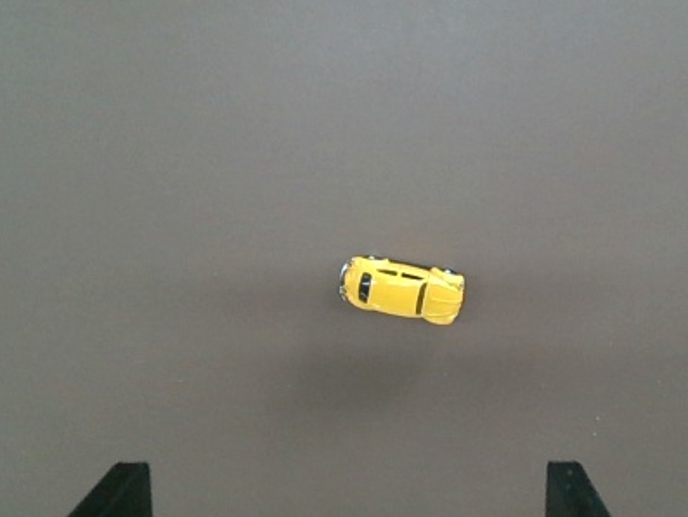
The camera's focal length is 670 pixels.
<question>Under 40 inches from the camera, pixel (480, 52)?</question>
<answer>yep</answer>
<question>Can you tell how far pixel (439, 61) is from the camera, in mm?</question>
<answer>568</answer>
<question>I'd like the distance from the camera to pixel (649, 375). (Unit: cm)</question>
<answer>60.7</answer>
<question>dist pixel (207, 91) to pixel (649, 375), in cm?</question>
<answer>47.7</answer>
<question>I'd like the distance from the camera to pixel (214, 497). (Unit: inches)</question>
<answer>26.6</answer>
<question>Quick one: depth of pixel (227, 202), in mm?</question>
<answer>614</answer>
